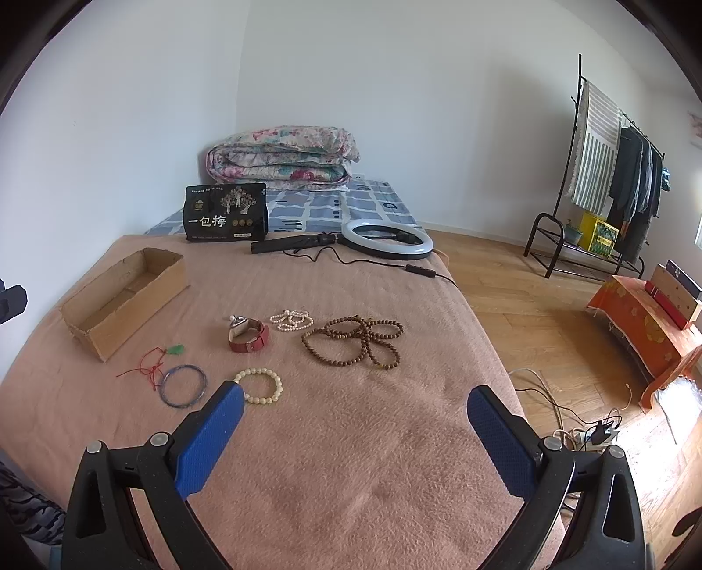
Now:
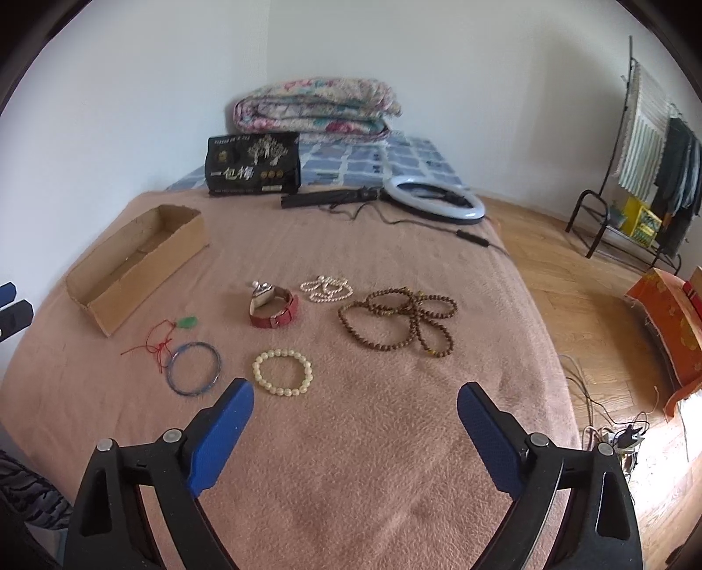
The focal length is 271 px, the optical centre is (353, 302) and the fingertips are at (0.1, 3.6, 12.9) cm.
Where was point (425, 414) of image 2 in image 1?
[376, 412]
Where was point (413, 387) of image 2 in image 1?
[365, 393]
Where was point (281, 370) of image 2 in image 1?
[257, 384]
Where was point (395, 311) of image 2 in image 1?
[349, 335]
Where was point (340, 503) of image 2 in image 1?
[310, 486]
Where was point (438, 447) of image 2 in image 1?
[390, 438]
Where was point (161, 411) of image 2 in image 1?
[155, 421]
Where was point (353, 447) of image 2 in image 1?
[318, 441]
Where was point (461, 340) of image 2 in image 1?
[407, 355]
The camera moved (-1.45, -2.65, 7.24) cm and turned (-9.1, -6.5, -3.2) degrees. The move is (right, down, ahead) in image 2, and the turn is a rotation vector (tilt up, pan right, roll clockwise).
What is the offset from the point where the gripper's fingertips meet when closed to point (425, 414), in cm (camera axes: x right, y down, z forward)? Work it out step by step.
Match in image 1: (376, 412)
Lens distortion: small
Without the rotation = (376, 412) rotated by (9.1, 6.5, 3.2) degrees = (401, 368)
Shift in y = 368 − 414 = -46 px
Pixels from centre = 368 − 302 = 66 px
Depth = (focal length × move down − pixels from centre × move ahead) ÷ shift = (271 × (-2.65) − 66 × 7.24) ÷ (-46) = (-718.15 − 477.84) ÷ (-46) = -1195.99 ÷ (-46) = 26.0 cm
Right of the camera ≈ 7.7 cm
Down from the camera ≈ 11.7 cm
From the fingertips = (right, down, depth) − fingertips = (7.7, 11.7, 26.0) − (0.1, 3.6, 12.9) = (7.6, 8.1, 13.1) cm
Between the fingers? no
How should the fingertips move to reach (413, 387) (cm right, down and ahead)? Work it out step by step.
Match in image 1: (365, 393)
Lens distortion: small
Without the rotation = (365, 393) rotated by (9.1, 6.5, 3.2) degrees = (391, 349)
Shift in y = 349 − 387 = -38 px
Pixels from centre = 349 − 302 = 47 px
Depth = (focal length × move down − pixels from centre × move ahead) ÷ shift = (271 × (-2.65) − 47 × 7.24) ÷ (-38) = (-718.15 − 340.28) ÷ (-38) = -1058.43 ÷ (-38) = 27.9 cm
Right of the camera ≈ 6.6 cm
Down from the camera ≈ 9.2 cm
From the fingertips = (right, down, depth) − fingertips = (6.6, 9.2, 27.9) − (0.1, 3.6, 12.9) = (6.5, 5.6, 15.0) cm
Between the fingers? no
